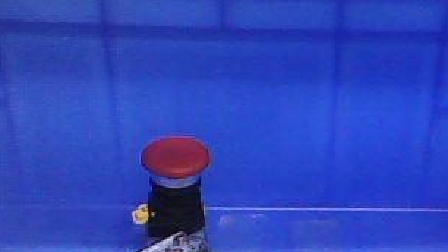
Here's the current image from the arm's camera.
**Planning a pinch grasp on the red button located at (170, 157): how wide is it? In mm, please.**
Approx. 38 millimeters.

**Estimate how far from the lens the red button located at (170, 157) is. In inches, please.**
Approx. 16.1 inches.

